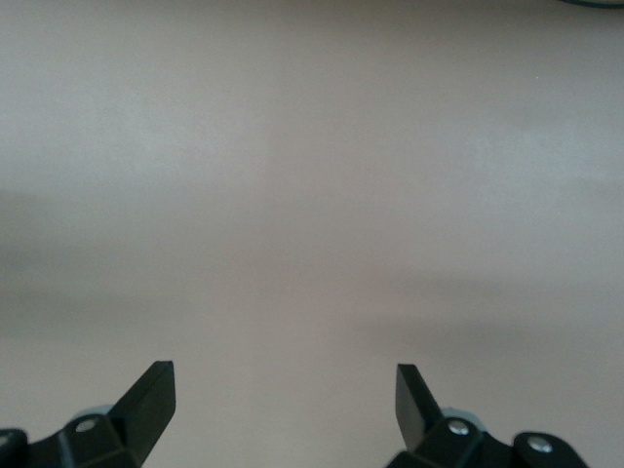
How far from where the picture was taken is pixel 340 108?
20.37 inches

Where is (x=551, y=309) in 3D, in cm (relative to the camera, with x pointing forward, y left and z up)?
(54.6, -34.5, -10.8)

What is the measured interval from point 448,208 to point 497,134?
0.401 feet

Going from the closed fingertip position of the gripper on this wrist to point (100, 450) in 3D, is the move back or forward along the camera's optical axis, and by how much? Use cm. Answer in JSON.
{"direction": "back", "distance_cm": 6.8}

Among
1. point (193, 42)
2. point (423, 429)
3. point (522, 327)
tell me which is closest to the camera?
point (423, 429)

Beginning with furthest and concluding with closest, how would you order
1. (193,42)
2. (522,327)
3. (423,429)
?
1. (522,327)
2. (193,42)
3. (423,429)

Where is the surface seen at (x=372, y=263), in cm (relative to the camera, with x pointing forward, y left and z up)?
(54.0, -8.3, -4.0)

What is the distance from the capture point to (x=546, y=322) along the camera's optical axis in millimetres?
548

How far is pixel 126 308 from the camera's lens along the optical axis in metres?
0.546

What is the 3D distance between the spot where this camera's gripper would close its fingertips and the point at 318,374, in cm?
42.0

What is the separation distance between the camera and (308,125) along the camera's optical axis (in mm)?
520

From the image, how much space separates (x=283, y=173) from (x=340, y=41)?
7.63 inches

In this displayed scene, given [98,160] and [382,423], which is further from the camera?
[382,423]

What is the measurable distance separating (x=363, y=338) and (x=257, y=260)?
19.1cm

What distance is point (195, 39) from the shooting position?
50.8cm

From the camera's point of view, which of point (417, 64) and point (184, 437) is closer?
point (417, 64)

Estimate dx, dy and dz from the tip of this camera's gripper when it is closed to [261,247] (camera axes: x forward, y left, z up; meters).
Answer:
(0.373, 0.064, 0.043)

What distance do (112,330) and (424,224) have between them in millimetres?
477

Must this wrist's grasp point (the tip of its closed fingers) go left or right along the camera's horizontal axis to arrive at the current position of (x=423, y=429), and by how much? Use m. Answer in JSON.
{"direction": "right", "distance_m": 0.044}

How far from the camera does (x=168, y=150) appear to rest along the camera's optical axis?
523mm

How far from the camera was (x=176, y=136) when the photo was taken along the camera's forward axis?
521mm

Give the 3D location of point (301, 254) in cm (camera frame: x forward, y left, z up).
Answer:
(53.8, 1.8, -2.8)

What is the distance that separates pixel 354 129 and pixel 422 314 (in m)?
0.282

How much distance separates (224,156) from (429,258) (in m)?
0.323

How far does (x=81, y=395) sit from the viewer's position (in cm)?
55.8

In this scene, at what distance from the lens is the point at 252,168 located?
20.69 inches

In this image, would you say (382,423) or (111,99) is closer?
(111,99)
